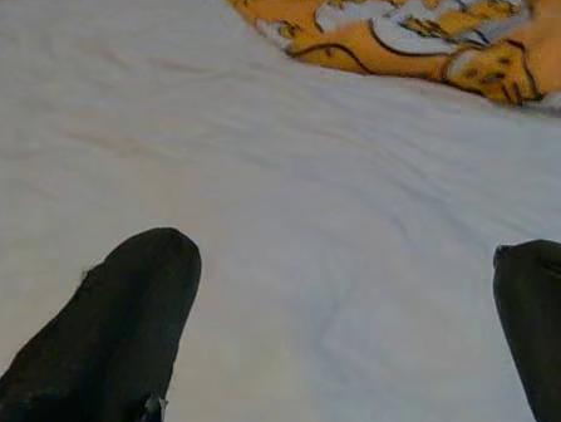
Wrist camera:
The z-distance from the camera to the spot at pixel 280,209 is 46.1 cm.
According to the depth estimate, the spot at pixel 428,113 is 57.9 cm from the camera.
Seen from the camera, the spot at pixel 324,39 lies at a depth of 69.3 cm.
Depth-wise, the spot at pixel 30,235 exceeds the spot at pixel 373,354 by 11.3 cm.
